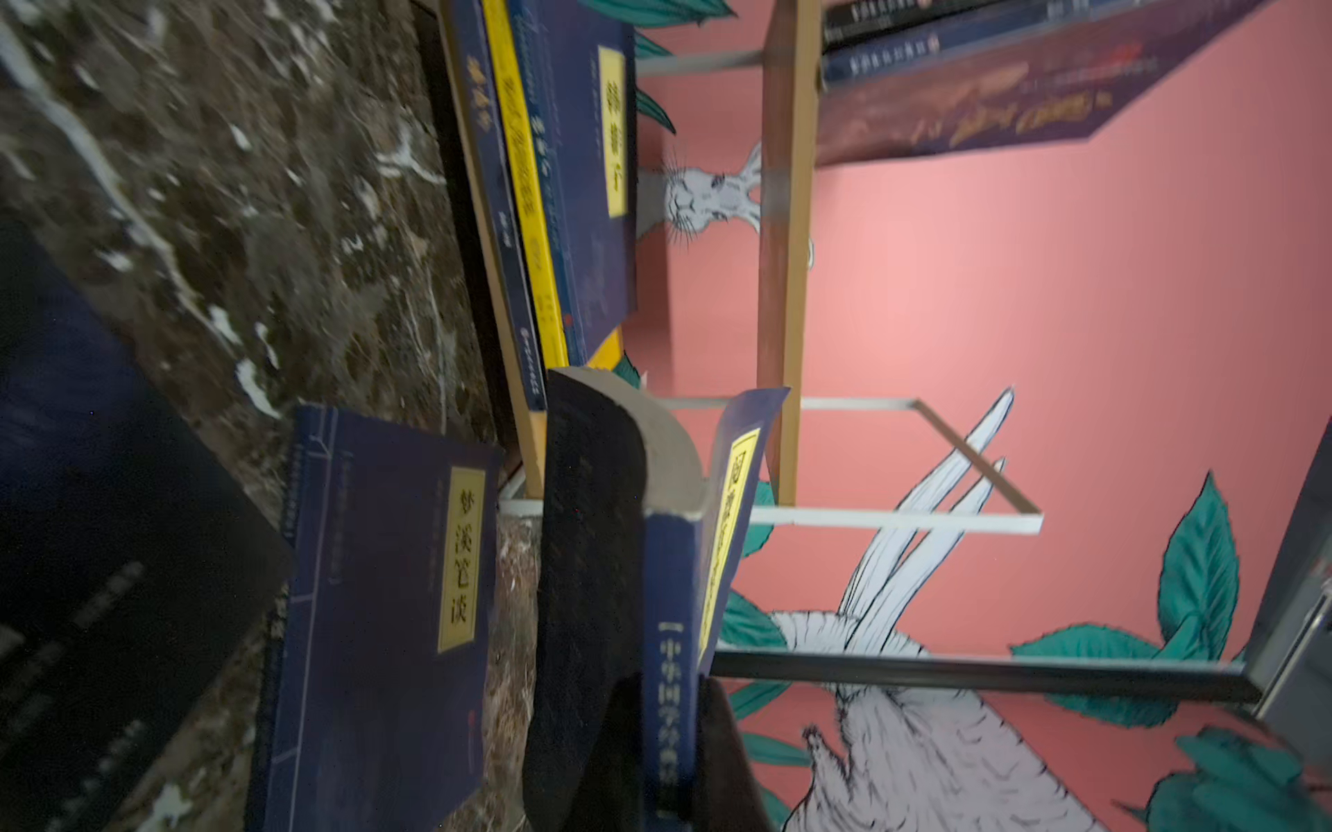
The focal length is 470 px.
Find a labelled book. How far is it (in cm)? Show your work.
Position in the image: (1020, 71)
Edges: (824, 92), (1193, 53)
Span in the image = √((1193 - 824)² + (92 - 53)²) = 371 px
Actual span ≈ 19.3 cm
Distance = focal length × actual span / span in the image = 470 × 19.3 / 371 = 24.5 cm
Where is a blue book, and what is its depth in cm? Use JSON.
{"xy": [576, 47], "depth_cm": 26.7}
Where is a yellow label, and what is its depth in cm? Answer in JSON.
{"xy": [465, 478], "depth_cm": 26.9}
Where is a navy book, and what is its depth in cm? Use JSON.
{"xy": [372, 729], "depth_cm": 20.0}
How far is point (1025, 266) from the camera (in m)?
0.56
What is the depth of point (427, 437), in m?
0.24
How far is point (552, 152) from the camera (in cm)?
25.0
